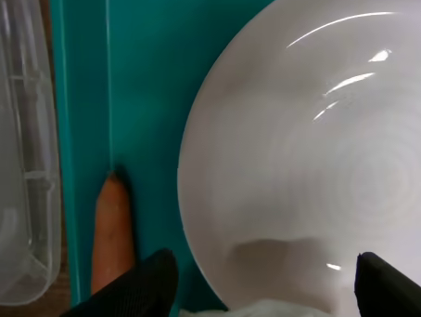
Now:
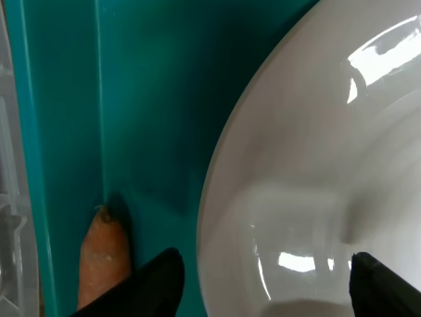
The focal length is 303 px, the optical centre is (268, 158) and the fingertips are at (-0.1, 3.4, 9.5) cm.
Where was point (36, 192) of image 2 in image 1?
[66, 169]
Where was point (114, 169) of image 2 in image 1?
[119, 145]
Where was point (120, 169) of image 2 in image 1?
[123, 145]
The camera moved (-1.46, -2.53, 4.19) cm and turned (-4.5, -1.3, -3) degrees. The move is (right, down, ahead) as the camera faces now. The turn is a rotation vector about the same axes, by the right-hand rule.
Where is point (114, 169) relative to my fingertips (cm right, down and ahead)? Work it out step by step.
Same point in image 1: (119, 145)
Lens distortion: small
Corrected for the turn = (119, 145) rotated by (4.5, 1.3, 3) degrees = (128, 114)
Parallax in y = 114 - 169 = -55 px
Pixels from centre = 114 - 158 = -44 px
Depth = (focal length · move down - pixels from centre · move ahead) / parallax = (303 · (-2.53) - (-44) · 4.19) / (-55) = (-766.59 - (-184.36)) / (-55) = -582.23 / (-55) = 10.6 cm
Right of the camera = (x - centre x) · depth / focal length = (114 - 268) · 10.6 / 303 = -5.4 cm
Down from the camera = (y - centre y) · depth / focal length = (169 - 158) · 10.6 / 303 = 0.4 cm
From the fingertips = (right, down, depth) - fingertips = (-5.4, 0.4, 10.6) - (-0.1, 3.4, 9.5) = (-5.3, -3.0, 1.1) cm
Between the fingers? no
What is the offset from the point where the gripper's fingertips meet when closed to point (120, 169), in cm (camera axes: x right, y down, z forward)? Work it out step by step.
Same point in image 1: (123, 145)
Lens distortion: small
Corrected for the turn = (123, 145) rotated by (4.5, 1.3, 3) degrees = (132, 114)
Parallax in y = 114 - 169 = -55 px
Pixels from centre = 114 - 158 = -44 px
Depth = (focal length · move down - pixels from centre · move ahead) / parallax = (303 · (-2.53) - (-44) · 4.19) / (-55) = (-766.59 - (-184.36)) / (-55) = -582.23 / (-55) = 10.6 cm
Right of the camera = (x - centre x) · depth / focal length = (120 - 268) · 10.6 / 303 = -5.2 cm
Down from the camera = (y - centre y) · depth / focal length = (169 - 158) · 10.6 / 303 = 0.4 cm
From the fingertips = (right, down, depth) - fingertips = (-5.2, 0.4, 10.6) - (-0.1, 3.4, 9.5) = (-5.1, -3.0, 1.1) cm
Between the fingers? no
